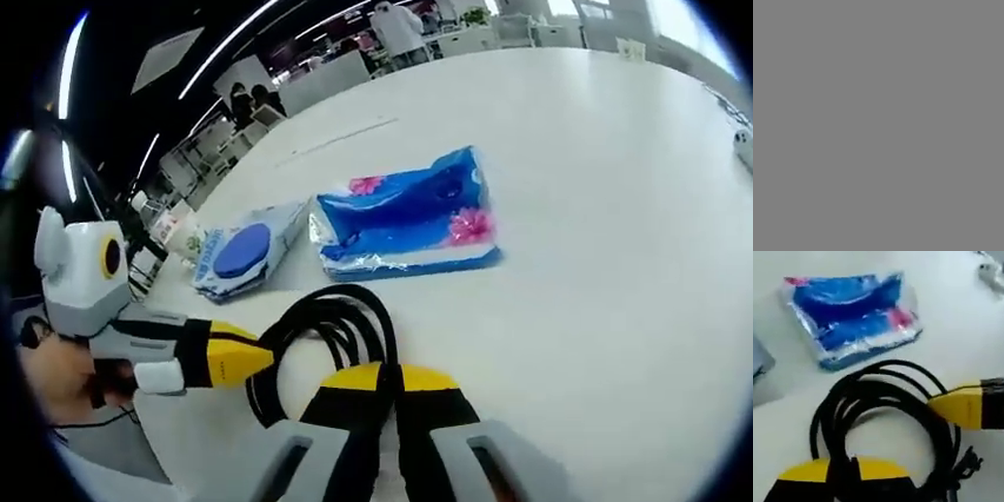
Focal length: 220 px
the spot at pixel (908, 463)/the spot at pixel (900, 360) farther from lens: The spot at pixel (900, 360).
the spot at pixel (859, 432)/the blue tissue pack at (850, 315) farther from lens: The blue tissue pack at (850, 315).
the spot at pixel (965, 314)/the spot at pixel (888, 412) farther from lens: The spot at pixel (965, 314).
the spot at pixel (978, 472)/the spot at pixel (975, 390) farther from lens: The spot at pixel (978, 472).
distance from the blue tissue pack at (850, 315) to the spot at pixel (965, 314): 0.24 meters.
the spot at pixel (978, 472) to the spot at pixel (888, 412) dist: 0.11 meters.
